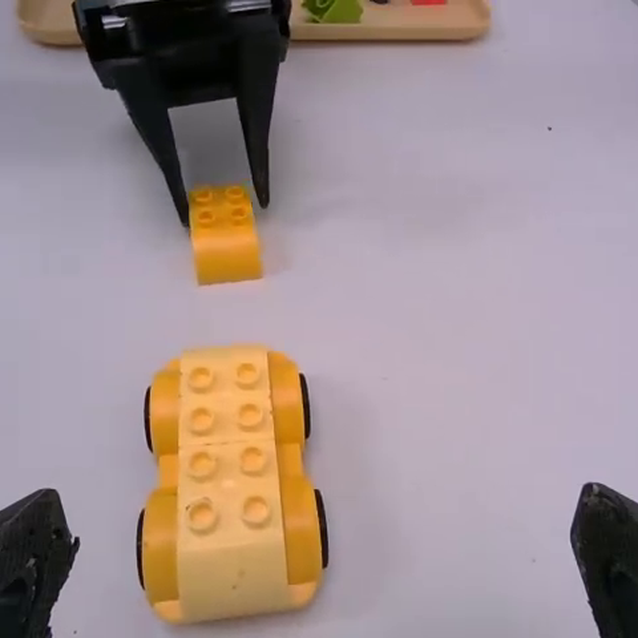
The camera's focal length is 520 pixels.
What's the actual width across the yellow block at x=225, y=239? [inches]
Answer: 1.2 inches.
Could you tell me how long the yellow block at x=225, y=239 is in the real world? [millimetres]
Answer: 52 millimetres.
